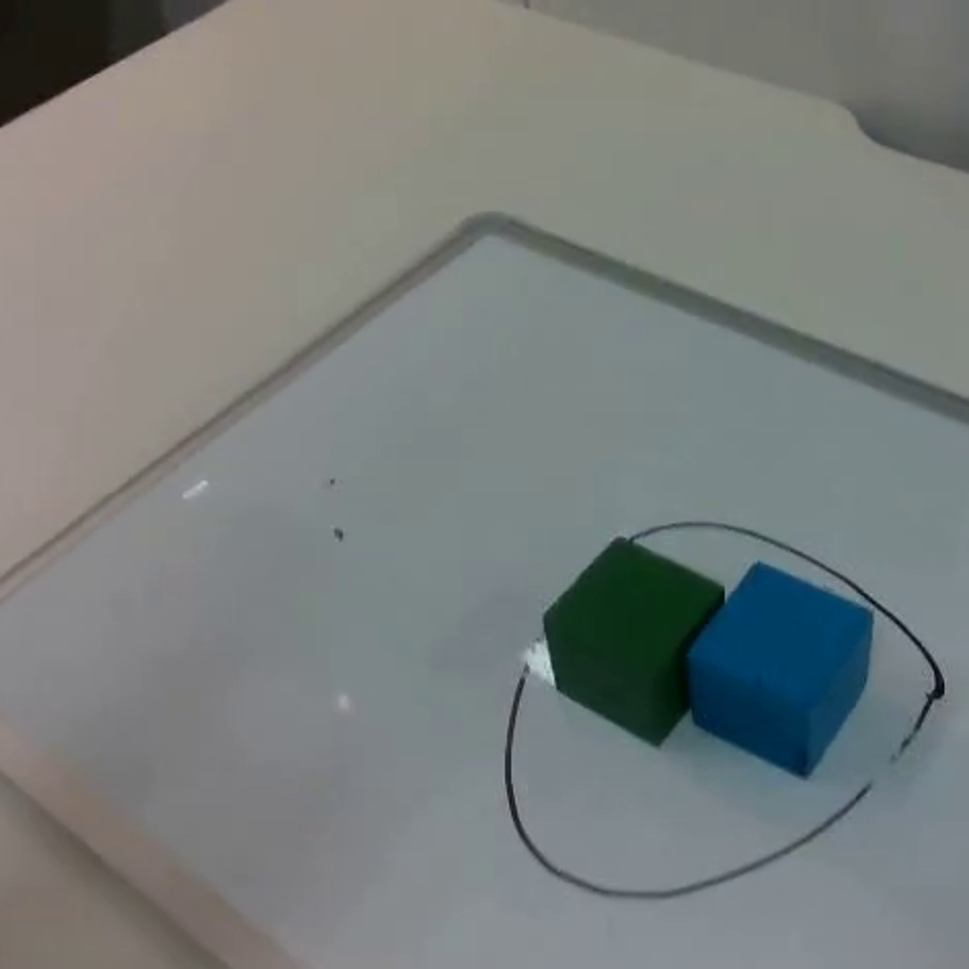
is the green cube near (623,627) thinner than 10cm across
Yes

